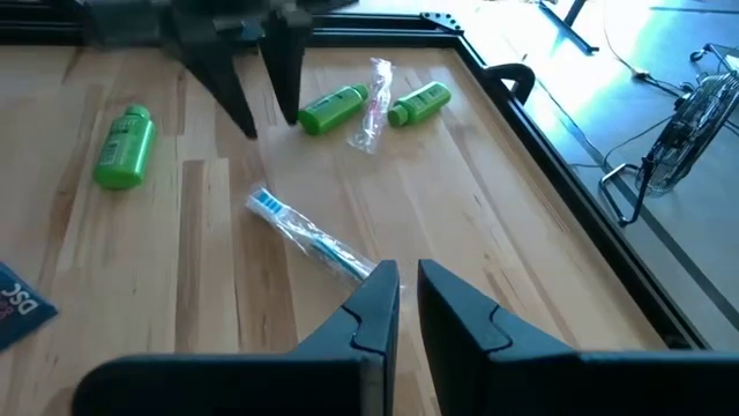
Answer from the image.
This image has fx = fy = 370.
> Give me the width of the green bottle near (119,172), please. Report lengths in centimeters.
4.1 centimeters
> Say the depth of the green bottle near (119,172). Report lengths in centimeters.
I'd say 33.4 centimeters.
